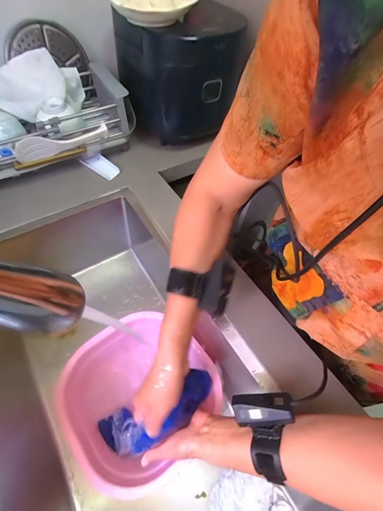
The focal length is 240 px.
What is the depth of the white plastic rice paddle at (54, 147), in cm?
53.9
